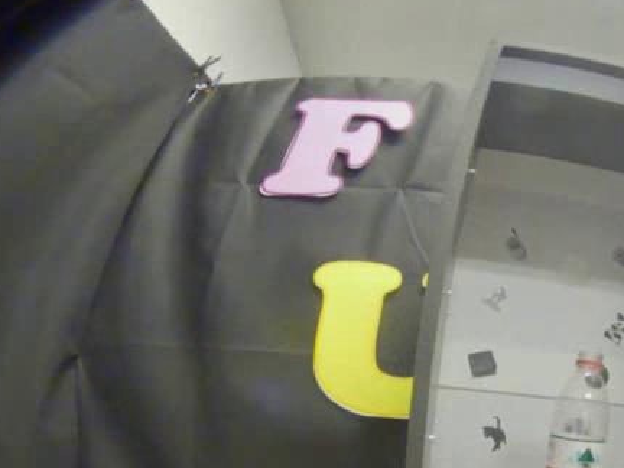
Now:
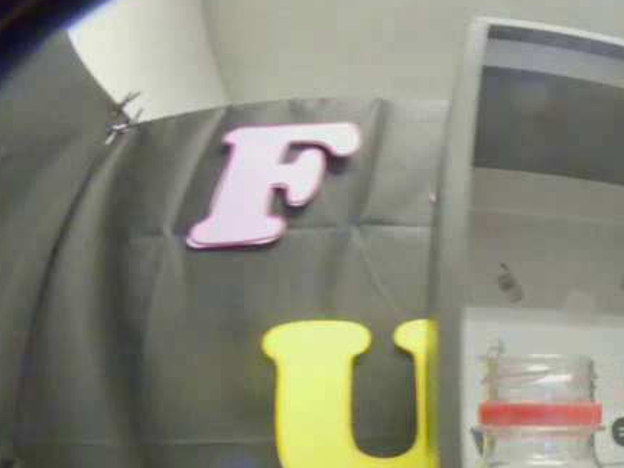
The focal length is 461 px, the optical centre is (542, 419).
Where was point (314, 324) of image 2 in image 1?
[357, 264]
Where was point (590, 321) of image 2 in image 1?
[581, 282]
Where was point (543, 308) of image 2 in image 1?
[542, 268]
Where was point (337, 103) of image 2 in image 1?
[396, 83]
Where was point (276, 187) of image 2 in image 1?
[339, 151]
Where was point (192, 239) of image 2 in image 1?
[264, 188]
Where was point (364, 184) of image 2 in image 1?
[413, 154]
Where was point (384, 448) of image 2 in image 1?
[401, 369]
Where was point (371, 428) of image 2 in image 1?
[394, 352]
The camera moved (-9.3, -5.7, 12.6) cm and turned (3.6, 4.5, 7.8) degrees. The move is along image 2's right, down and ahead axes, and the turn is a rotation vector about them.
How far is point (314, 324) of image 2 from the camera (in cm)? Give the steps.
Match in image 1: (357, 264)
Lens distortion: too large to triangulate
Estimated depth ≈ 63.8 cm
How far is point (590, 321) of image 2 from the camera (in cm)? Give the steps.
Match in image 1: (581, 282)
Lens distortion: too large to triangulate
Estimated depth ≈ 61.1 cm
